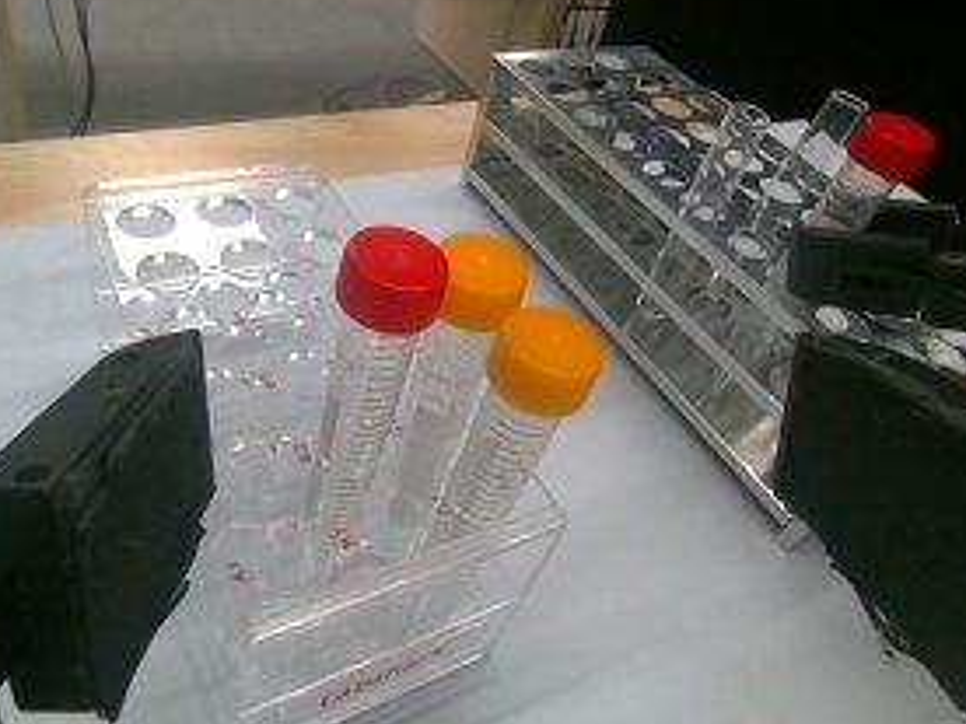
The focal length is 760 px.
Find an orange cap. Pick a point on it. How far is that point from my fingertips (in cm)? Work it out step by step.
Where the fingertips would meet: at (483, 377), depth ≈ 11.2 cm
Orange cap: at (547, 344), depth ≈ 14.3 cm
Ahead = object depth − fingertip depth = 14.3 − 11.2 = 3.1 cm
Right of the fingertips ≈ 1.5 cm
Down from the fingertips ≈ -0.6 cm
Total distance = √(ahead² + right² + down²) = √(3.1² + 1.5² + (-0.6)²) = 3.5 cm
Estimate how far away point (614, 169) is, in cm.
31.1
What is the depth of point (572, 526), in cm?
26.7
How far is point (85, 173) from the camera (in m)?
0.394
